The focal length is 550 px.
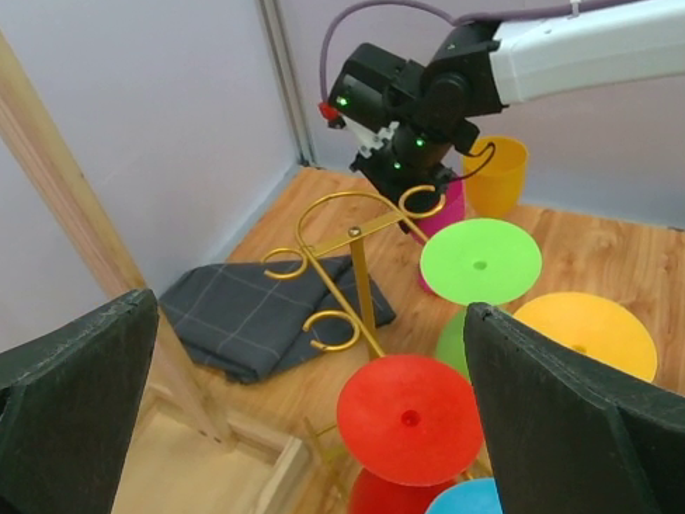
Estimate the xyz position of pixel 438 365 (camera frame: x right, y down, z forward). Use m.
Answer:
(0.052, 0.059, 0.303)

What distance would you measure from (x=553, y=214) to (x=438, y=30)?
1.076ft

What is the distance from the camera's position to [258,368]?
69.7 centimetres

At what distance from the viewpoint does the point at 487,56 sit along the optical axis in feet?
1.401

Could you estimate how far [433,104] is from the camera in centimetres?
46.8

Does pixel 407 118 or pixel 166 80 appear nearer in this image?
pixel 407 118

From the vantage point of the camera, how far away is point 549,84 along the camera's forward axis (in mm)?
427

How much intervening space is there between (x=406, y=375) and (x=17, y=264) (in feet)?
1.729

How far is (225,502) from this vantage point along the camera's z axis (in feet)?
2.012

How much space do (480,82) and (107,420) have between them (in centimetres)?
40.6

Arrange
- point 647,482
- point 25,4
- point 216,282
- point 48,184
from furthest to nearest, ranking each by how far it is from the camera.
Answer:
point 216,282
point 25,4
point 48,184
point 647,482

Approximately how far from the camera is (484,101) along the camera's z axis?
454 mm

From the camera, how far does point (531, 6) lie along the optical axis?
72.6cm

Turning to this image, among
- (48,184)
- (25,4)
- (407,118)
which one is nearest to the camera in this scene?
(48,184)

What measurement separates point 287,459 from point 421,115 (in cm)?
37.9

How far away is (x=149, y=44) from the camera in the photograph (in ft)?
2.345

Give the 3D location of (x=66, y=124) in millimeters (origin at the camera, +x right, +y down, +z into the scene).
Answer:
(-333, -160, 634)

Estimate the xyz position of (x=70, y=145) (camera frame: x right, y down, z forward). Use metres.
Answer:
(-0.333, -0.136, 0.646)

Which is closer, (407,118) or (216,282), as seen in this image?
(407,118)

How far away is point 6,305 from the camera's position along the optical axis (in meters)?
0.619

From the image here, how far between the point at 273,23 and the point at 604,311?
77.0 cm

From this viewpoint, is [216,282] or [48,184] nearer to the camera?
[48,184]

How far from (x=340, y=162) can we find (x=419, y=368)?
822 millimetres
